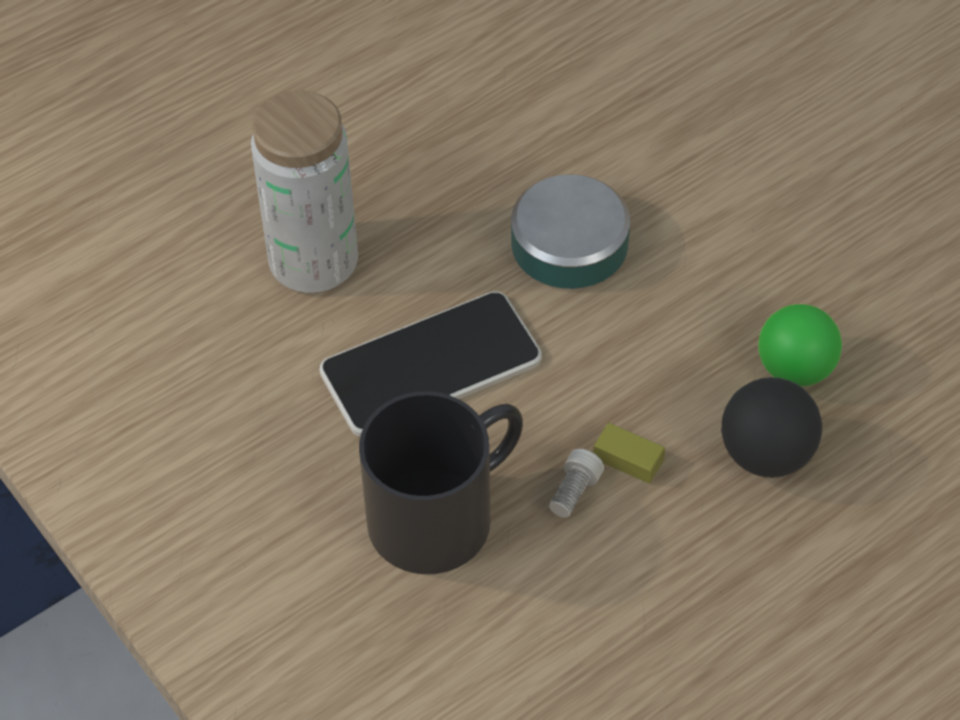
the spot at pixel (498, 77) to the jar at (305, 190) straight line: 0.27 metres
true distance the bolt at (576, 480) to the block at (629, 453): 0.04 metres
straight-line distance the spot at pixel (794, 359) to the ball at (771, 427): 0.07 metres
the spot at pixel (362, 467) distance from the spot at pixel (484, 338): 0.19 metres
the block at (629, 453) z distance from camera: 1.46 metres
